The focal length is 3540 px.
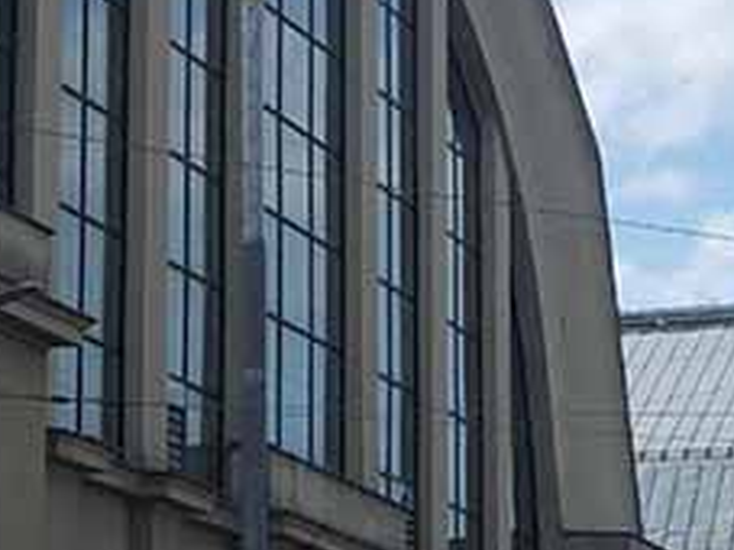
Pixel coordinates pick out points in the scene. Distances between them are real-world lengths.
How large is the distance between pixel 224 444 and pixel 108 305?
7.81ft

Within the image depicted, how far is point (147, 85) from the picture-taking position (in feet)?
103

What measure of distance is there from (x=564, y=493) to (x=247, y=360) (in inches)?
776

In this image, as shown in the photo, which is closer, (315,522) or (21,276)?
(21,276)

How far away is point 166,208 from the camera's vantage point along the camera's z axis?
31668 millimetres

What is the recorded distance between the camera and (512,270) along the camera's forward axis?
4138cm

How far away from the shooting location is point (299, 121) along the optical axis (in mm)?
35429

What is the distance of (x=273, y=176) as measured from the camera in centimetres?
3457

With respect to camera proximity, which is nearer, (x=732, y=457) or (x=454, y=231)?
(x=454, y=231)

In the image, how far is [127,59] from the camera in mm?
31298

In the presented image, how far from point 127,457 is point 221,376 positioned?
261 centimetres

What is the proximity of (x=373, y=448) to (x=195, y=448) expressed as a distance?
4.75 m

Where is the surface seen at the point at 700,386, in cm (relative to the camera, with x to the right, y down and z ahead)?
(557, 187, 5902)

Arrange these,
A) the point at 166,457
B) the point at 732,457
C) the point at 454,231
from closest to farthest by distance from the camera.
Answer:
the point at 166,457, the point at 454,231, the point at 732,457

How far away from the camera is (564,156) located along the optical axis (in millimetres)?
42079

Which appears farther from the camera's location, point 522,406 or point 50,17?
point 522,406

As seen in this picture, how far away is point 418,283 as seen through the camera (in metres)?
38.3

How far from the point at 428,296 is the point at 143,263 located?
25.6 ft

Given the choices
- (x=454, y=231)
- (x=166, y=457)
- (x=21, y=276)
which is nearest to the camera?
(x=21, y=276)

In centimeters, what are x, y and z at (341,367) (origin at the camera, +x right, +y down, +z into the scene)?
(-26, 93, 3584)

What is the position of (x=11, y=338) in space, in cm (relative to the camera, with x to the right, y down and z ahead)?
(-254, 45, 2551)

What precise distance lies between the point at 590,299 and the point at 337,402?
25.1 ft

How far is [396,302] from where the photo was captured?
1487 inches
